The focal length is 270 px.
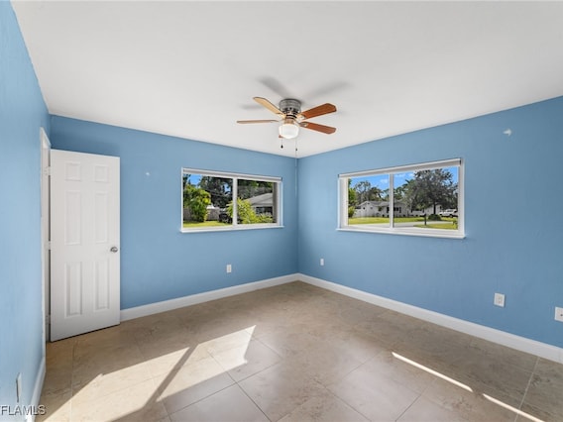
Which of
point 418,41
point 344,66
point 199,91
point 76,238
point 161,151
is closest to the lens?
point 418,41

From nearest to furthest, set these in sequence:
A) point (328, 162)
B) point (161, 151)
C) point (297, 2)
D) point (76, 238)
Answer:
point (297, 2), point (76, 238), point (161, 151), point (328, 162)

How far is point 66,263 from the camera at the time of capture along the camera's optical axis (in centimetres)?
295

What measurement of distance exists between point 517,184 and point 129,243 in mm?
4359

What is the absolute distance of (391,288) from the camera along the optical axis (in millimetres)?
3610

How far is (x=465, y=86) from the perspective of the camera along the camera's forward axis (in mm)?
2154

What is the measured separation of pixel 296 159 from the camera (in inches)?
203

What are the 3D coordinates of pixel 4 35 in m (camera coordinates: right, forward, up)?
(-1.30, 1.33, 0.83)

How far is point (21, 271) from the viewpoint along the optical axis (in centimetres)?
162

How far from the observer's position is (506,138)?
2.58 metres

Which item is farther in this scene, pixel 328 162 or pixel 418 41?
pixel 328 162

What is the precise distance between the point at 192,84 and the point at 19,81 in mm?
1044

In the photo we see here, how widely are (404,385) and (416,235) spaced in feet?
6.02

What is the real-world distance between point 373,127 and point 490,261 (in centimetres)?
196

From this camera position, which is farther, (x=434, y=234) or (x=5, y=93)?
(x=434, y=234)

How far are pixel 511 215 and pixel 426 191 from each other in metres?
0.97

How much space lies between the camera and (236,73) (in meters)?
2.05

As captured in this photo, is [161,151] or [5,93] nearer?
[5,93]

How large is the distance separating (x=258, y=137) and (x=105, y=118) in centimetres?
176

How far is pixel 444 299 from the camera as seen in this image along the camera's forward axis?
120 inches

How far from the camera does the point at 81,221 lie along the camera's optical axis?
3030 millimetres

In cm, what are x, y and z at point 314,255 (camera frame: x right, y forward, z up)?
(61, 481, -80)

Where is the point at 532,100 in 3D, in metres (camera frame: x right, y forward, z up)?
(2.34, 2.36, 1.03)
